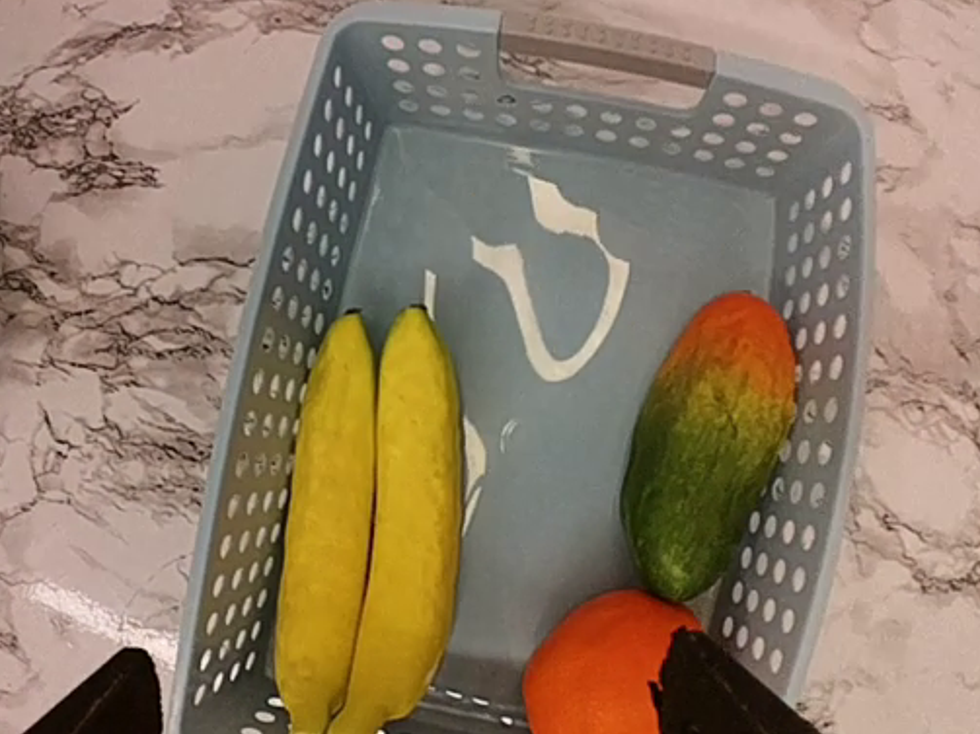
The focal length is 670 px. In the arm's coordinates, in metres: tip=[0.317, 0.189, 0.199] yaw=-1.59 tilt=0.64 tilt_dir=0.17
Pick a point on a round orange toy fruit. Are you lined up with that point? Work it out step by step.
Round orange toy fruit: at (608, 684)
Where the gripper would land, going straight down: (458, 550)
Error right in the picture ≈ 0.053 m
Error up in the picture ≈ -0.043 m
Picture right, in the arm's axes = (cos(yaw), sin(yaw)) = (cos(-1.59), sin(-1.59)) = (-0.019, -1.000)
Picture up, in the arm's axes = (-sin(yaw), cos(yaw)) = (1.000, -0.019)
Move = error right × picture right + error up × picture up = 0.053 × (-0.019, -1.000) + (-0.043) × (1.000, -0.019) = (-0.044, -0.052) m
Target = tip + move = (0.317, 0.189) + (-0.044, -0.052) = (0.273, 0.137) m
Distance to move = √((-0.044)² + (-0.052)²) = 0.068 m
Lined up (within 0.02 m)? 0.068 ≥ 0.02, so no
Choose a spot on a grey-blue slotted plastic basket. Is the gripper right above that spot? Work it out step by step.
Grey-blue slotted plastic basket: at (608, 49)
Where the gripper would land, going straight down: (458, 550)
Error right in the picture ≈ 0.063 m
Error up in the picture ≈ 0.175 m
Picture right, in the arm's axes = (cos(yaw), sin(yaw)) = (cos(-1.59), sin(-1.59)) = (-0.019, -1.000)
Picture up, in the arm's axes = (-sin(yaw), cos(yaw)) = (1.000, -0.019)
Move = error right × picture right + error up × picture up = 0.063 × (-0.019, -1.000) + 0.175 × (1.000, -0.019) = (0.174, -0.066) m
Target = tip + move = (0.317, 0.189) + (0.174, -0.066) = (0.491, 0.123) m
Distance to move = √(0.174² + (-0.066)²) = 0.186 m
Lined up (within 0.02 m)? 0.186 ≥ 0.02, so no
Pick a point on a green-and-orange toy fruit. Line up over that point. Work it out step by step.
Green-and-orange toy fruit: at (704, 442)
Where the gripper would land, going straight down: (458, 550)
Error right in the picture ≈ 0.089 m
Error up in the picture ≈ 0.039 m
Picture right, in the arm's axes = (cos(yaw), sin(yaw)) = (cos(-1.59), sin(-1.59)) = (-0.019, -1.000)
Picture up, in the arm's axes = (-sin(yaw), cos(yaw)) = (1.000, -0.019)
Move = error right × picture right + error up × picture up = 0.089 × (-0.019, -1.000) + 0.039 × (1.000, -0.019) = (0.037, -0.090) m
Target = tip + move = (0.317, 0.189) + (0.037, -0.090) = (0.354, 0.099) m
Distance to move = √(0.037² + (-0.090)²) = 0.097 m
Lined up to begin with (within 0.02 m)? 0.097 ≥ 0.02, so no
